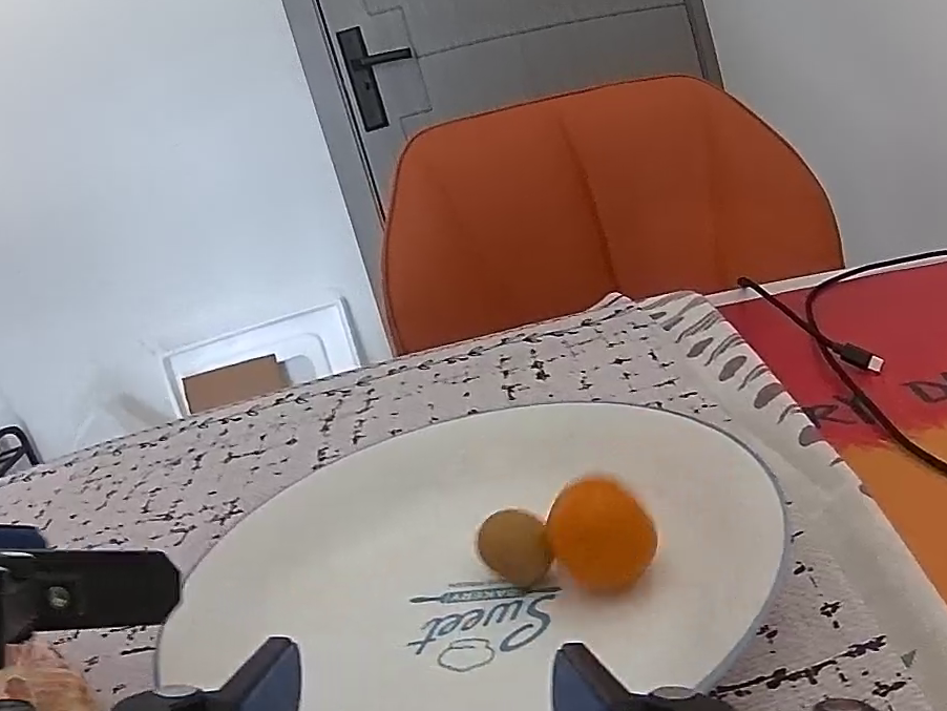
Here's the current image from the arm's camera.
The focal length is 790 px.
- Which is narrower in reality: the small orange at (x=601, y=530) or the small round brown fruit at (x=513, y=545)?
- The small round brown fruit.
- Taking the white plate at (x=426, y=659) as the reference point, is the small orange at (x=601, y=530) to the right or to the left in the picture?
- Right.
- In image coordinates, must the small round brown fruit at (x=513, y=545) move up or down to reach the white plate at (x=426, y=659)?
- Down.
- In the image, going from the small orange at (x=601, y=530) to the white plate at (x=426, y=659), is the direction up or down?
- Down.
